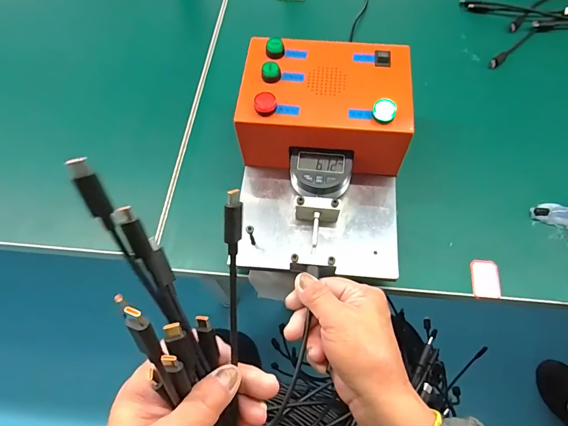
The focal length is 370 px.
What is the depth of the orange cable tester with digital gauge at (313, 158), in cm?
34.5
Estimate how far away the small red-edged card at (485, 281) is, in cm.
34.0
